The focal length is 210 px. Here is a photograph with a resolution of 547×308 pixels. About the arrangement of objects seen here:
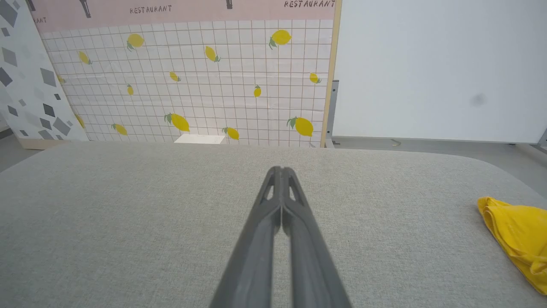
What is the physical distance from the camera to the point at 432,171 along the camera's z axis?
375 millimetres

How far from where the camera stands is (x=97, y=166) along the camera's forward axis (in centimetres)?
39.7

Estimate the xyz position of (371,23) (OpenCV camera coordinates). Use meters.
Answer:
(0.413, -0.554, 0.875)

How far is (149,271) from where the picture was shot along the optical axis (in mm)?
218

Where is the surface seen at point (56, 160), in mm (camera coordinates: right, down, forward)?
(-472, 13, 437)

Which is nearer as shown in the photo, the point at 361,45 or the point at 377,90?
the point at 361,45

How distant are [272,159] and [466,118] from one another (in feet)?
3.826

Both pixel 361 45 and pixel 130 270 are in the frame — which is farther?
pixel 361 45

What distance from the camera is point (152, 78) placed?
91.3 centimetres

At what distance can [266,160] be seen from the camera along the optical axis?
1.330ft

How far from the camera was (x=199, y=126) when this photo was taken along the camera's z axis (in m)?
1.014

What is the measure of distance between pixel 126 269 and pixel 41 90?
1.358 metres

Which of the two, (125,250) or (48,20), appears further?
(48,20)

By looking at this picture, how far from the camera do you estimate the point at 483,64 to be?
0.902m

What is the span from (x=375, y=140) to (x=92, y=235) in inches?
48.39

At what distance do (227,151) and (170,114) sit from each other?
2.312ft

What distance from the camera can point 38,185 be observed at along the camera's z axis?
0.352 meters

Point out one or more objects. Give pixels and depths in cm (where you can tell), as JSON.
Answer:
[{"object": "bright yellow garment", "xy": [519, 235]}, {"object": "grey padded table", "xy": [127, 222], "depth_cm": 27.2}]
